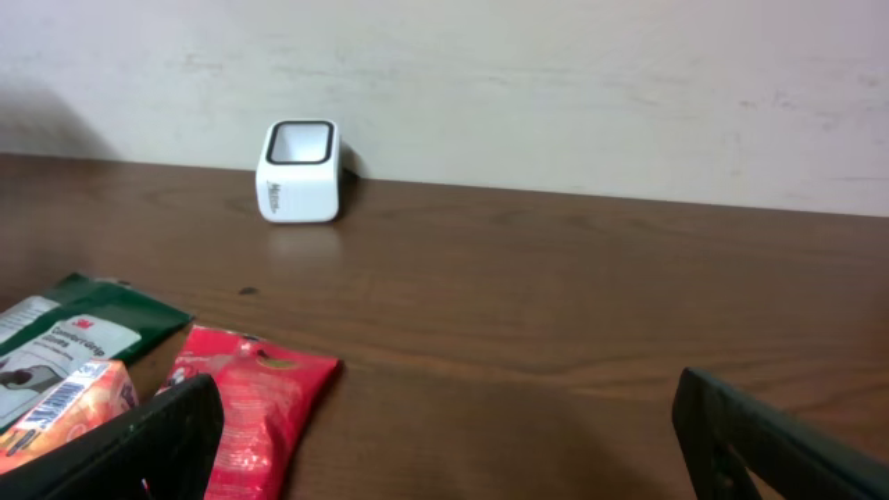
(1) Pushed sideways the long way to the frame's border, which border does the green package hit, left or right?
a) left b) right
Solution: b
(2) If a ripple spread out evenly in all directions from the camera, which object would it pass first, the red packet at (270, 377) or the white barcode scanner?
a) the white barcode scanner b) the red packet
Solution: b
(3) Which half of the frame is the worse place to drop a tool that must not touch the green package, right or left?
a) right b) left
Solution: b
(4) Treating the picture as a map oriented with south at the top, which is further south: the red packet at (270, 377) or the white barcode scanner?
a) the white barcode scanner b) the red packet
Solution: a
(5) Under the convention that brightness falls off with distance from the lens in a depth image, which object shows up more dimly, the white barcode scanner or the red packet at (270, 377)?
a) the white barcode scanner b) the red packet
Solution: a
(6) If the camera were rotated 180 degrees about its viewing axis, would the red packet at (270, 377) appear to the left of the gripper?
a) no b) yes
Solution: a
